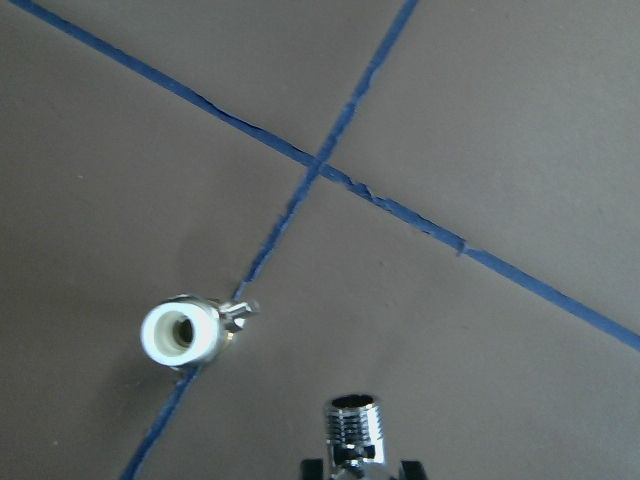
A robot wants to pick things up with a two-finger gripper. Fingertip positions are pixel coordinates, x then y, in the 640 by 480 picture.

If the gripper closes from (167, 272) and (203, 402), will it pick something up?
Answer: Yes

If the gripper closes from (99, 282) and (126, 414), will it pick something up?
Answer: No

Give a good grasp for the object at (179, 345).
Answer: [[193, 282], [197, 380]]

